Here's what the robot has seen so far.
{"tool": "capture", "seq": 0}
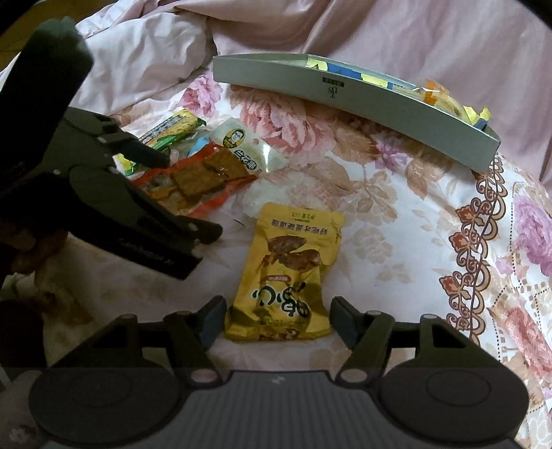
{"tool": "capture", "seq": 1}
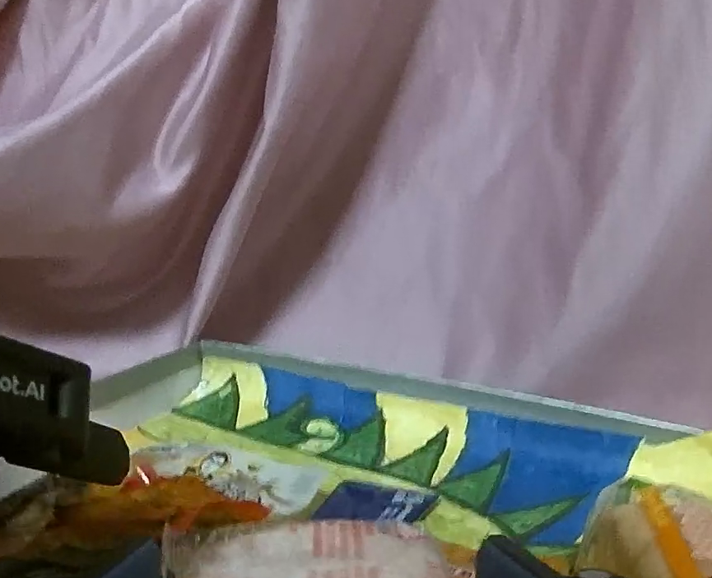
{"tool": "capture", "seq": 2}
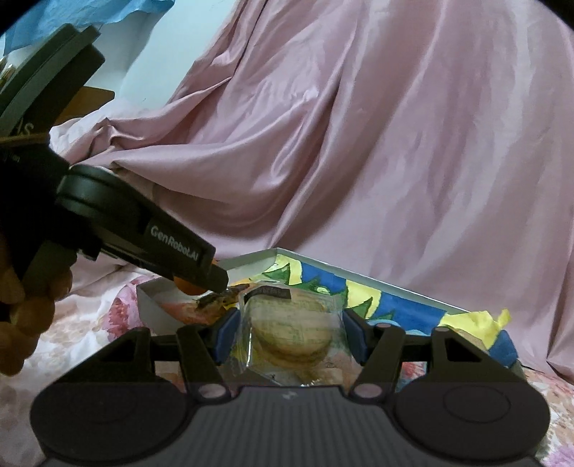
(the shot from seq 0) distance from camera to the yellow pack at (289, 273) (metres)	0.14
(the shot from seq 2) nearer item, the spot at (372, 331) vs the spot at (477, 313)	spot at (372, 331)
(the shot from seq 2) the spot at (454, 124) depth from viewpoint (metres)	0.36
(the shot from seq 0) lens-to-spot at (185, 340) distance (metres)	0.07
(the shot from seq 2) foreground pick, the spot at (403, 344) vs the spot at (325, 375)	spot at (403, 344)
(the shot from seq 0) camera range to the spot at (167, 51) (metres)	0.34
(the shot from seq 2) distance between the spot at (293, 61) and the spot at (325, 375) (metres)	0.53
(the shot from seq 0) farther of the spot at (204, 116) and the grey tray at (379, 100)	spot at (204, 116)
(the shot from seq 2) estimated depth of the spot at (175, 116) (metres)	0.42
